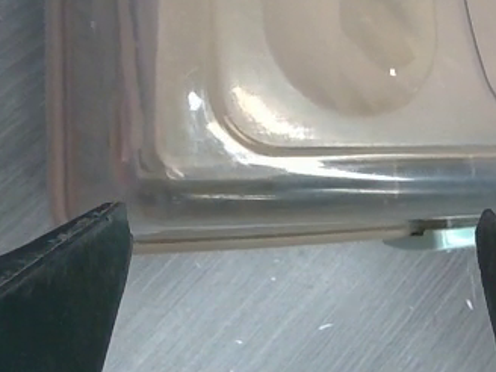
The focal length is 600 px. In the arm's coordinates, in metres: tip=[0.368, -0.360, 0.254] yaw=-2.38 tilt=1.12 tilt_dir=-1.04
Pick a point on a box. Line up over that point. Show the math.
Box: at (357, 12)
Spot straight below the gripper: (273, 222)
Offset right in the picture ~ 0.027 m
Offset up in the picture ~ 0.068 m
Picture right, in the arm's axes = (cos(yaw), sin(yaw)) = (cos(-2.38), sin(-2.38)) = (-0.724, -0.690)
Picture up, in the arm's axes = (-sin(yaw), cos(yaw)) = (0.690, -0.724)
Move = offset right * picture right + offset up * picture up = 0.027 * (-0.724, -0.690) + 0.068 * (0.690, -0.724) = (0.027, -0.068) m
New position = tip + move = (0.368, -0.360) + (0.027, -0.068) = (0.395, -0.428) m
Length of the move = sqrt(0.027**2 + (-0.068)**2) = 0.073 m
Lined up before the move (within 0.02 m)? 0.073 >= 0.02, so no
